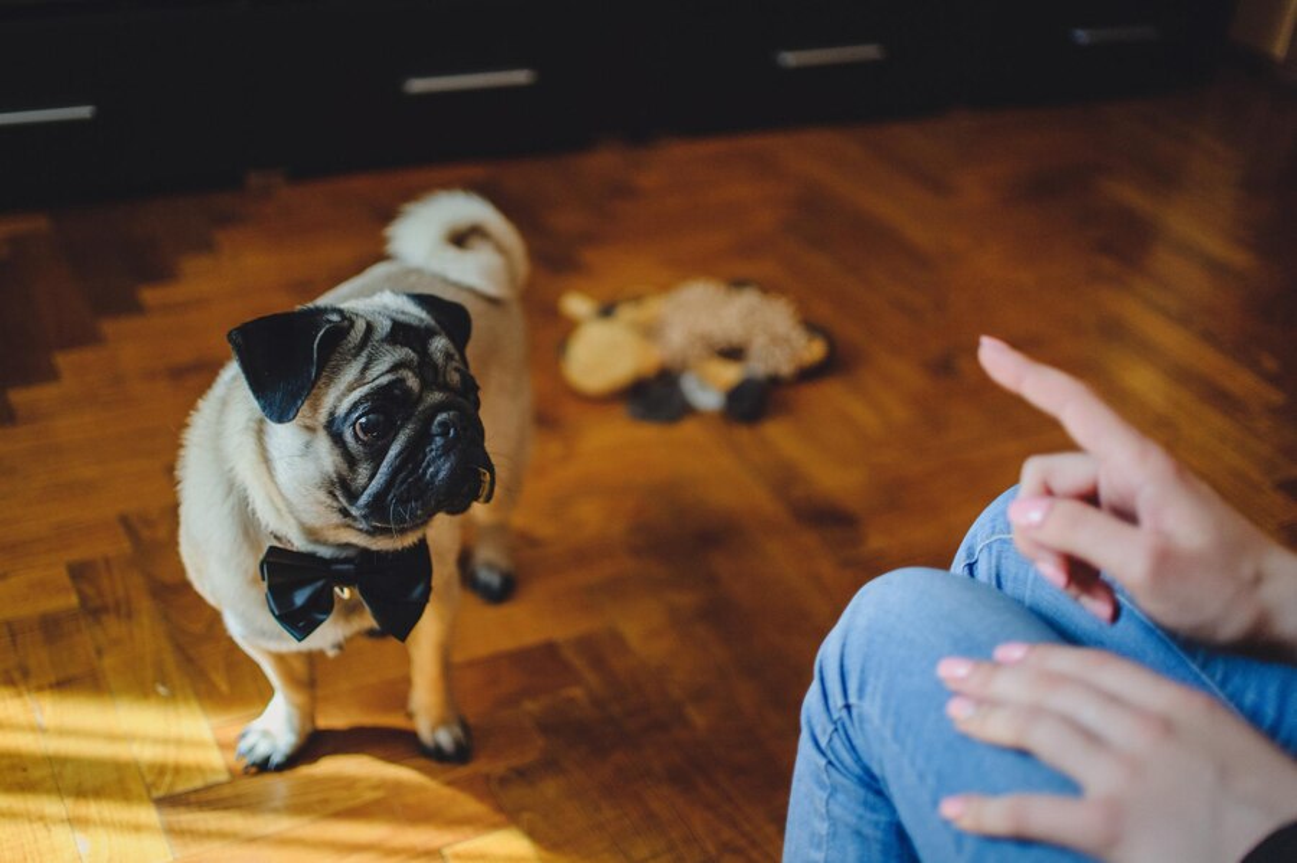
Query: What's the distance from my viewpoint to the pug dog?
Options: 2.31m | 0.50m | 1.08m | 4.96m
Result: 1.08m
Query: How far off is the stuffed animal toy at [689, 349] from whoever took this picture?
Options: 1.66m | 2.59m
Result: 1.66m
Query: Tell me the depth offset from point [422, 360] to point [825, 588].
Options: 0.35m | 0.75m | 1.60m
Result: 0.35m
